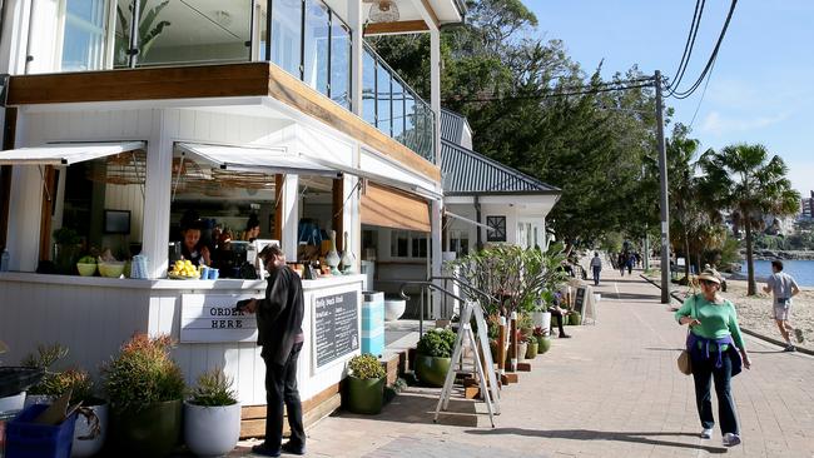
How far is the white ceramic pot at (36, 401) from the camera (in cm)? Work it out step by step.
Endpoints: (24, 402), (53, 397)
Physical size ≈ 23.1 cm
Apparent size = √((53 - 24)² + (402 - 397)²) = 29 px
Focal length ≈ 580 px
Distance from the camera = focal length · physical size / apparent size = 580 · 23.1 / 29 = 462.0 cm
